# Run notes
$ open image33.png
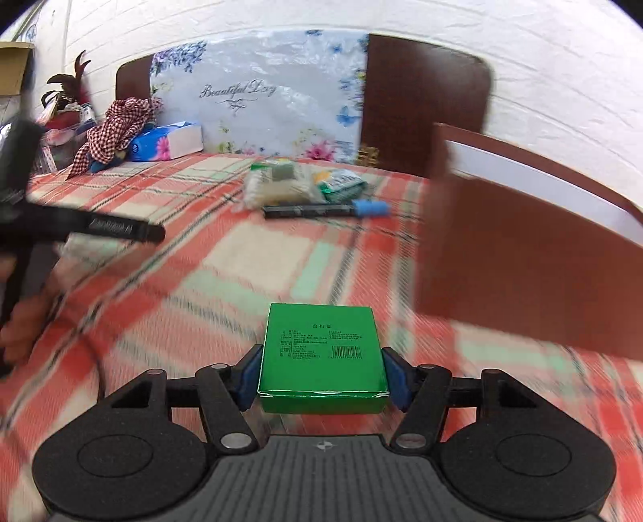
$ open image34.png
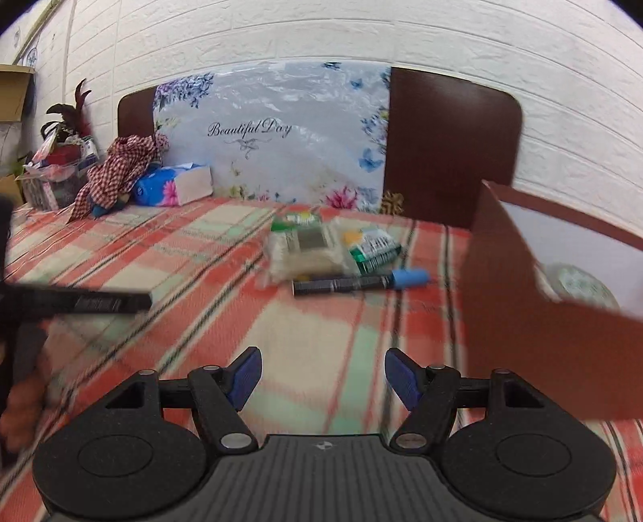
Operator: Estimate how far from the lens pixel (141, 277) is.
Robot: 278 mm from the camera.
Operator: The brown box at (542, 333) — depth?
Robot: It's 116 mm away.
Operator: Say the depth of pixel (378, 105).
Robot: About 387 mm.
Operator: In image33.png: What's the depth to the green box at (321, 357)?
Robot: That's 124 mm.
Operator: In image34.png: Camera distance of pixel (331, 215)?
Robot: About 427 mm.
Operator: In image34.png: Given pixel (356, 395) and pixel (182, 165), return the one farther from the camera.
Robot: My answer is pixel (182, 165).
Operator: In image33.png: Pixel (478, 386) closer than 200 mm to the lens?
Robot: yes
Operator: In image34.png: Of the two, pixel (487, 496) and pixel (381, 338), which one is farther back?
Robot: The more distant is pixel (381, 338).
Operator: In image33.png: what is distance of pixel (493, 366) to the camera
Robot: It's 163 mm away.
